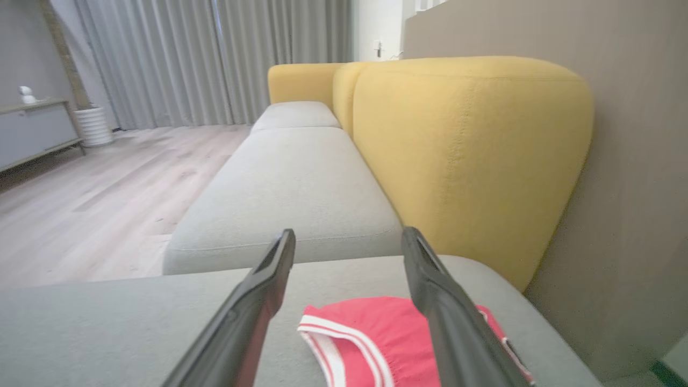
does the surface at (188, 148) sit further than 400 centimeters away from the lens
No
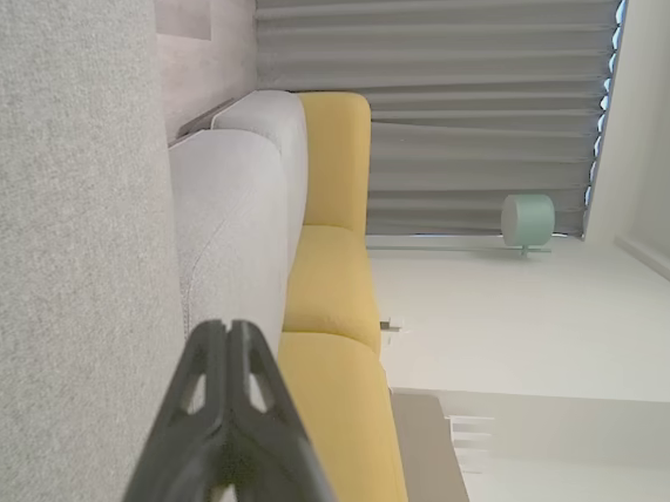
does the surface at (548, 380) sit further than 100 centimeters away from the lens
Yes
